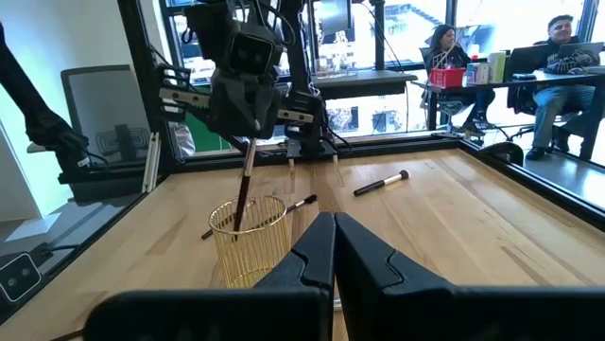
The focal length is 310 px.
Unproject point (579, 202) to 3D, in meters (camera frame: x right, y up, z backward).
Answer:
(0.392, -0.044, -0.441)

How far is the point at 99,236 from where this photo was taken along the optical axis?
1.635ft

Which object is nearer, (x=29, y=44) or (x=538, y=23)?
(x=29, y=44)

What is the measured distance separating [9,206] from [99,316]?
3.450 meters

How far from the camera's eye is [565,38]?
2.661 m

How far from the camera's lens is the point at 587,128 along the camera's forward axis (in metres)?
2.712

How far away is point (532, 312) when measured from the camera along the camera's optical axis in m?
0.035

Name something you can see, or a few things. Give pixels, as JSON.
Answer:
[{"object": "round gold wire cup", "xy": [248, 248]}, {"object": "dark-handled brush", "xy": [241, 185]}]

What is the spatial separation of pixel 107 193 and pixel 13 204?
258.2 centimetres

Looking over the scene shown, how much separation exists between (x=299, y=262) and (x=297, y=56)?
65.1 centimetres

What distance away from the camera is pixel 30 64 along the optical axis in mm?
2300

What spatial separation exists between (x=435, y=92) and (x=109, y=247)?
104.22 inches

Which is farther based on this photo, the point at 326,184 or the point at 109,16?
the point at 109,16

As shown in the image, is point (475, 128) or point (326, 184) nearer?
point (326, 184)

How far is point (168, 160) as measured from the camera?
0.747 metres

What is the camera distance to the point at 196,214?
0.542 m

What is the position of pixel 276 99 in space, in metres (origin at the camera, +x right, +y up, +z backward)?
(-0.036, 0.079, -0.338)

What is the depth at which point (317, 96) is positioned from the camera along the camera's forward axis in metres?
0.695
